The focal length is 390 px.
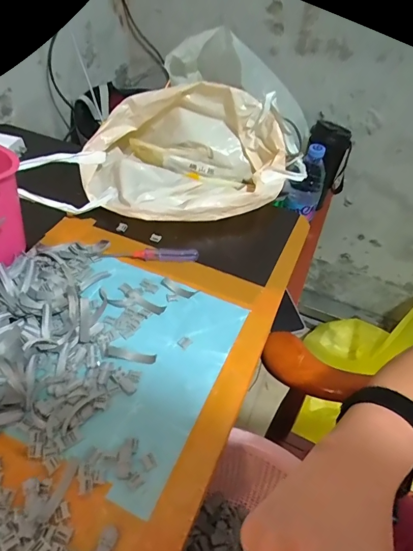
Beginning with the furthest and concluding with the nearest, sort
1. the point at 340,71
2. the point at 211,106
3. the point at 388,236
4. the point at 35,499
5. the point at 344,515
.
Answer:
the point at 388,236 > the point at 340,71 > the point at 211,106 > the point at 35,499 > the point at 344,515

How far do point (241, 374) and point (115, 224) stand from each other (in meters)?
0.287

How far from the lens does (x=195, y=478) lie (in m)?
0.338

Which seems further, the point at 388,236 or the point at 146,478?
the point at 388,236

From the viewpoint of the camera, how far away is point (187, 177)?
0.643 m

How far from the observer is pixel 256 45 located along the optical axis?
93.1 centimetres

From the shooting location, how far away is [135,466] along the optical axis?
0.340 m

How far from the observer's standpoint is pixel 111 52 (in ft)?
3.127

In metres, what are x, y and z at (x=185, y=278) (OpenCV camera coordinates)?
(-0.027, 0.004, 0.493)

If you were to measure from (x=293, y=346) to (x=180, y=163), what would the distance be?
0.347 metres

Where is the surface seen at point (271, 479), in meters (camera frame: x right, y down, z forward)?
(0.068, 0.215, 0.412)

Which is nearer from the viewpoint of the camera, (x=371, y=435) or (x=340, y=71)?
(x=371, y=435)

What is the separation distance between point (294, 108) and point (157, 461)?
0.812 m

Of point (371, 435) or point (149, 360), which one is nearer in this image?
point (371, 435)

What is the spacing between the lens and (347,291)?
1.371 metres

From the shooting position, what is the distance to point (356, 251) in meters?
1.279

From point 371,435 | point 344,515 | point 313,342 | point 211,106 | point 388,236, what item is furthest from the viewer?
point 313,342

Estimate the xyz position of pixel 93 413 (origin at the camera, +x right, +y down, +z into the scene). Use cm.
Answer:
(-10.6, 13.0, 36.7)

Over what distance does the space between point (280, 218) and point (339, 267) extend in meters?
0.808

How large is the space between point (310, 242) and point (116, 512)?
76.2 centimetres

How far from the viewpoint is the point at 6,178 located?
41.7 cm

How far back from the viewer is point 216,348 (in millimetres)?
430

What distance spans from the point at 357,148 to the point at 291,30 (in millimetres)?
442
